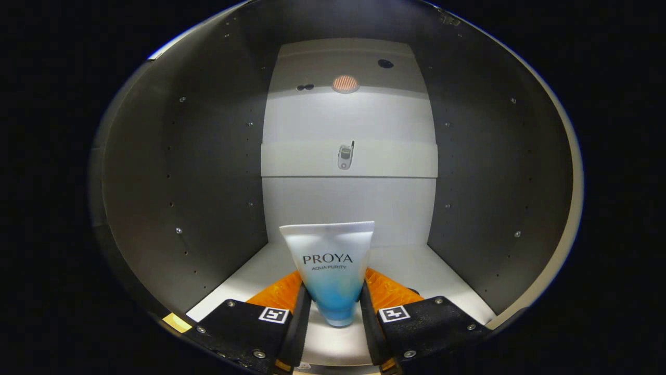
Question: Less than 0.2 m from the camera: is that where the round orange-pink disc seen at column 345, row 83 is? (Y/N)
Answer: N.

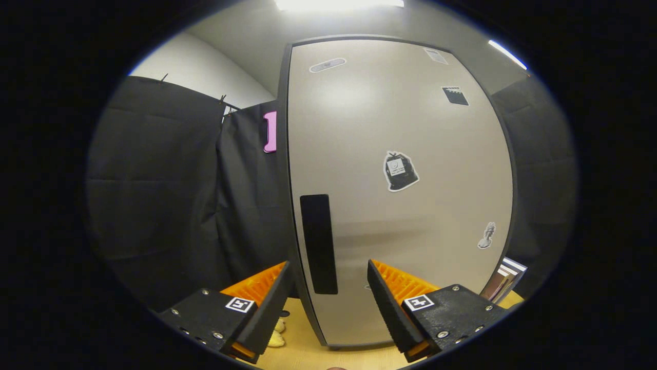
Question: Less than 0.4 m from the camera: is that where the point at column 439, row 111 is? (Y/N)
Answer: Y.

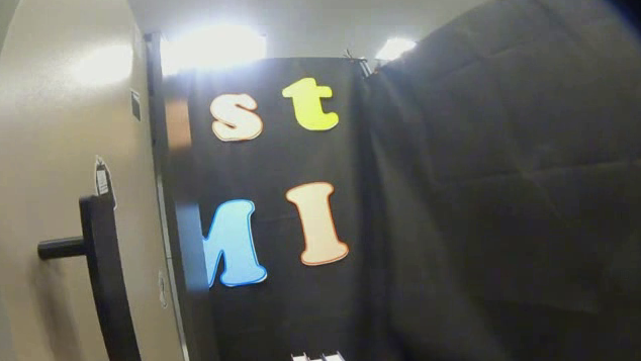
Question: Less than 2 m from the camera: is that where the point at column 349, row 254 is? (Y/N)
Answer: Y.

